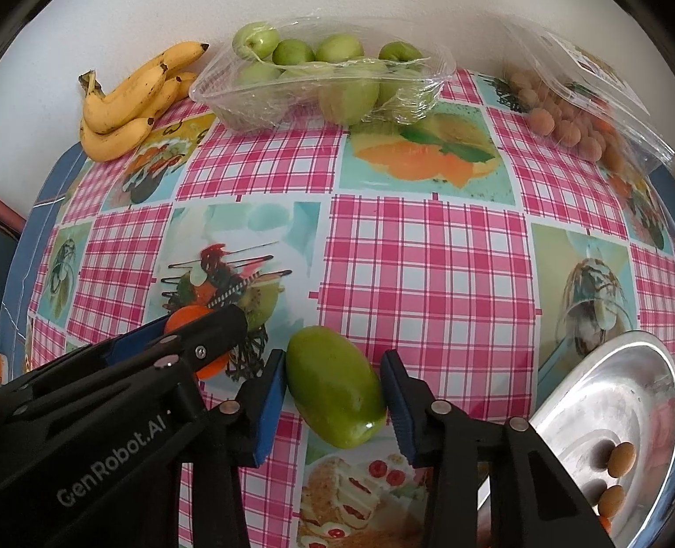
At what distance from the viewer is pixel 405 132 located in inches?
6.91

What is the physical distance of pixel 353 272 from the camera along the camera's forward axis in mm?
144

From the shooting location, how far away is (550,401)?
80 millimetres

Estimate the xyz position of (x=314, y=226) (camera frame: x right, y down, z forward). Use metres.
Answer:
(-0.013, -0.028, 0.155)

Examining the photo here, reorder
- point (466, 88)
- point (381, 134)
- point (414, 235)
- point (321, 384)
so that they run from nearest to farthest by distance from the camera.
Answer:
point (321, 384) → point (414, 235) → point (381, 134) → point (466, 88)

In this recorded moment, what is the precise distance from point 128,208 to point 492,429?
29.3cm

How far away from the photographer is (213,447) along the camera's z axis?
5.4 cm

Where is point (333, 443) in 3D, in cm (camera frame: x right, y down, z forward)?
(-0.1, 7.0, 9.7)

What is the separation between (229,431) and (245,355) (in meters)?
0.076

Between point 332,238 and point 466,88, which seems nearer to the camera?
point 332,238

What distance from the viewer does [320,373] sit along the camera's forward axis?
9.8 cm

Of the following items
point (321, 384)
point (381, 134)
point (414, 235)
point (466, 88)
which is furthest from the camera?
point (466, 88)

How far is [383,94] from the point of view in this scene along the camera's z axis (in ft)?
0.462

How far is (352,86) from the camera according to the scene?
0.139 meters

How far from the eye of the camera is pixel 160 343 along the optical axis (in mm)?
76

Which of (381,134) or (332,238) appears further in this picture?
(381,134)

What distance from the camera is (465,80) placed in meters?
0.201

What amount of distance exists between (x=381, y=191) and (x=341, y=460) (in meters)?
0.152

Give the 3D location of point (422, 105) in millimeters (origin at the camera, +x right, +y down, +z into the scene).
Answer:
(56, -111, 147)

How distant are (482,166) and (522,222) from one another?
1.88 inches

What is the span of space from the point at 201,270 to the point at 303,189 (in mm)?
83

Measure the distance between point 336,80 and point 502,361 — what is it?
185 millimetres

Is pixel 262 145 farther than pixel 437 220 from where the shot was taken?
Yes
